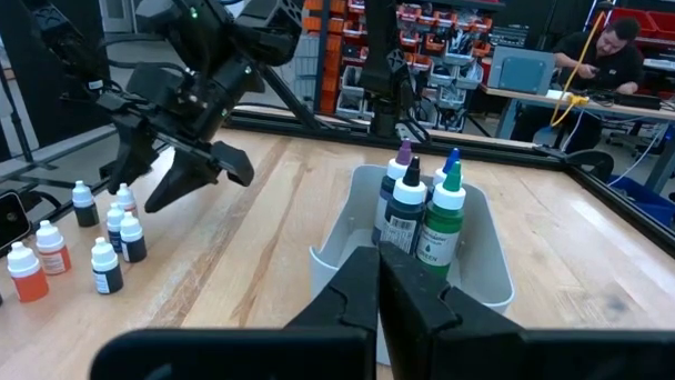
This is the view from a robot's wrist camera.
In three-dimensional space, how far apart are the spot at pixel (104, 355) and the spot at pixel (593, 92), in inches? A rough figure will do.
Answer:
I get 108 in.
In three-dimensional space, how far apart are the spot at pixel (552, 315) and the spot at pixel (2, 161), in inches? A rough figure will do.
Answer:
I get 111 in.
In three-dimensional space, how far apart are the spot at pixel (525, 322) and the spot at pixel (628, 323), in inches? A rough figure will do.
Answer:
I get 4 in.
Say which is more distant from the camera: the spot at pixel (593, 92) or the spot at pixel (628, 323).
Answer:
The spot at pixel (593, 92) sits farther back.
Hey, which is nearer the camera, the spot at pixel (2, 161) or the spot at pixel (104, 355)?
Answer:
The spot at pixel (104, 355) is nearer the lens.
